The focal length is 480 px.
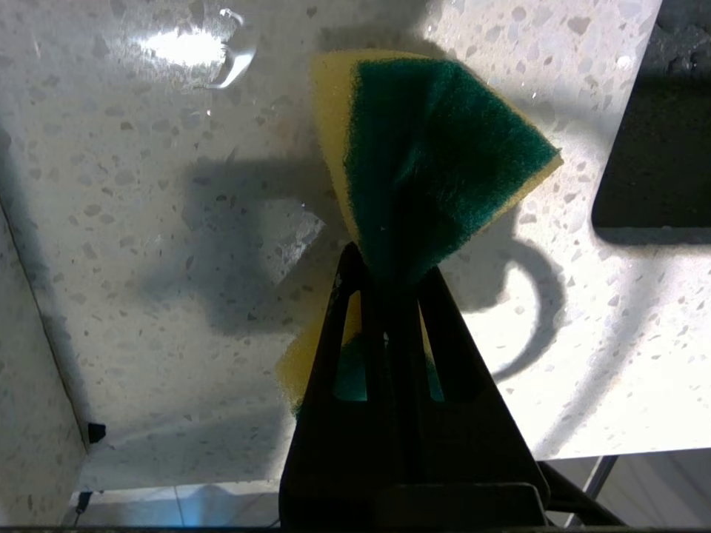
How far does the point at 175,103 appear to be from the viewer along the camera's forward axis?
0.370ft

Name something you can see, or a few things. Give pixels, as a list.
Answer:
- sponge (429, 155)

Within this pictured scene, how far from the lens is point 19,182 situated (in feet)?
0.379

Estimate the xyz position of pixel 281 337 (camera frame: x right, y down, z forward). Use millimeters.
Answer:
(-23, 22, 150)

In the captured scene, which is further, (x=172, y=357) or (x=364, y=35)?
(x=172, y=357)

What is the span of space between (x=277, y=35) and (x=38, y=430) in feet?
0.404

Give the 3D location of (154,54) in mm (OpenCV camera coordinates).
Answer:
(-45, -48, 107)

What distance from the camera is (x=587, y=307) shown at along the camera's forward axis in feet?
0.522

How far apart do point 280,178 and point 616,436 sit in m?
0.172

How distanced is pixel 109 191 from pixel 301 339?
2.73 inches

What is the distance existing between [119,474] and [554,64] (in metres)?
0.193

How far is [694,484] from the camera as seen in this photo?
710mm

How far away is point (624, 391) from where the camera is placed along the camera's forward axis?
18.3 centimetres

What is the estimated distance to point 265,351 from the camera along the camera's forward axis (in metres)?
0.152

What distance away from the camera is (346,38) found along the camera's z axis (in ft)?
0.364

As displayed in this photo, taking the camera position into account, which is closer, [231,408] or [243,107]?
[243,107]

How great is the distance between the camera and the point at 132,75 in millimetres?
108
